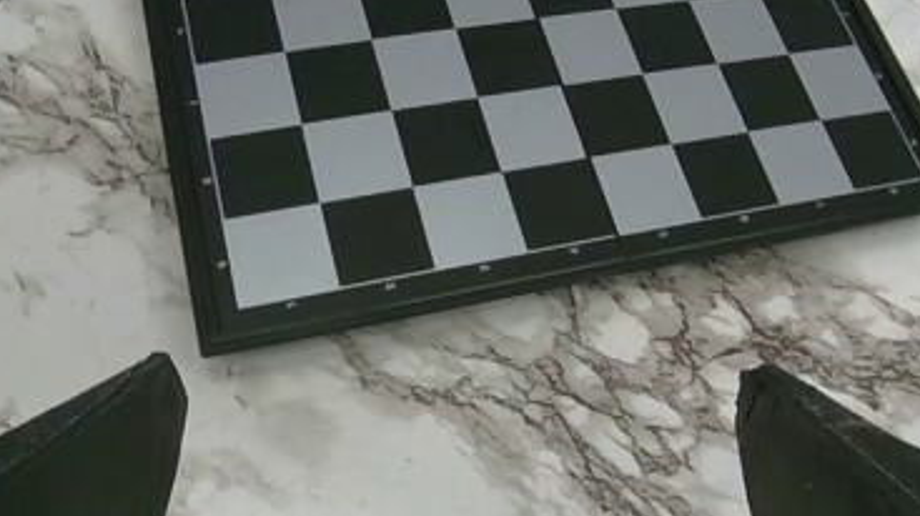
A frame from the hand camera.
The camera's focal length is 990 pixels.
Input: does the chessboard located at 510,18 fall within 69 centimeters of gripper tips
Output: yes
